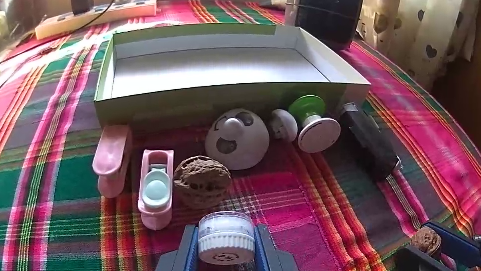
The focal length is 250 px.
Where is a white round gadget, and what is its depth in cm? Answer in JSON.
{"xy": [225, 233], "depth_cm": 10.6}
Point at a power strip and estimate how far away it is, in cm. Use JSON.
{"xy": [61, 24], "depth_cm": 33.4}
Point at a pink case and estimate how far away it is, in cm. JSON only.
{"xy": [110, 163], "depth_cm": 12.8}
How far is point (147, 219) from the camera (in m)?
0.125
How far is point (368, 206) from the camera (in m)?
0.152
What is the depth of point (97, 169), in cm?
12.4
